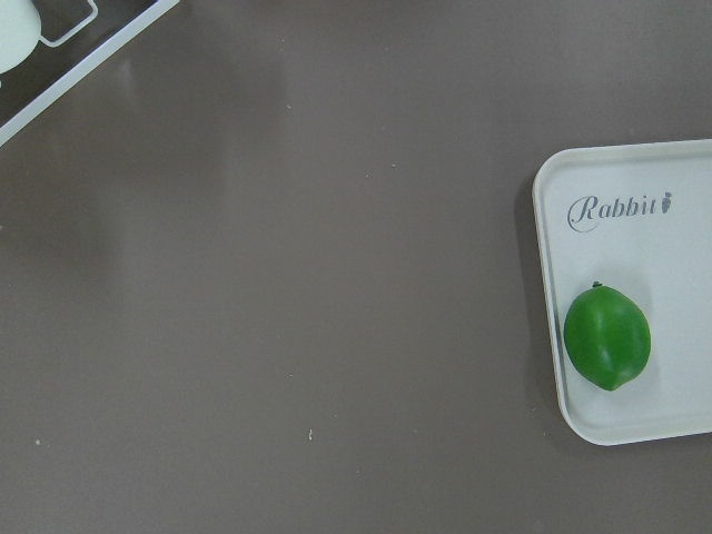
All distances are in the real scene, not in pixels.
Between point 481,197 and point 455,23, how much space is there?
0.139 meters

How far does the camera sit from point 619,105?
0.411 metres

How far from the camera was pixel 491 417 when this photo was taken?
382 millimetres

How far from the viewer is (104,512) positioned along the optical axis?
0.356m

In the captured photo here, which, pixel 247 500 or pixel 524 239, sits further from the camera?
pixel 524 239

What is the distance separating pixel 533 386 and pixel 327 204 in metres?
0.206

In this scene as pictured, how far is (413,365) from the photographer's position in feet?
1.251

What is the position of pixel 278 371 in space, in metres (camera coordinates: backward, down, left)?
(-0.373, 0.073, 0.056)

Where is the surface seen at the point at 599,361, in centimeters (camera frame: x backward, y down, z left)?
(-36.1, 6.3, -16.9)

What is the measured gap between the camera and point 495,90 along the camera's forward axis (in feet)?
1.327

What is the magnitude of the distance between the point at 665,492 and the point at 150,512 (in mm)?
377

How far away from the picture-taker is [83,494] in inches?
14.00

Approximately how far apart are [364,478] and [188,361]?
0.497ft

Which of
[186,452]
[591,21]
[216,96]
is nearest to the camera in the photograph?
[186,452]

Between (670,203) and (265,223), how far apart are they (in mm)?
315

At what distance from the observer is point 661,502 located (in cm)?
38.7

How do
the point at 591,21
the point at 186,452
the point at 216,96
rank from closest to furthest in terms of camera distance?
the point at 186,452 → the point at 216,96 → the point at 591,21

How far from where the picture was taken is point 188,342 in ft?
1.215

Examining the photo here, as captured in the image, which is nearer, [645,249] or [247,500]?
[247,500]

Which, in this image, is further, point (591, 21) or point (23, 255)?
point (591, 21)

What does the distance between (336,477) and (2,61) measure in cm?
33.8

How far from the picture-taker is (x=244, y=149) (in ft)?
1.264

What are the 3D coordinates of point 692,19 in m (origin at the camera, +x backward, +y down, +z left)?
(-0.423, -0.207, -0.277)
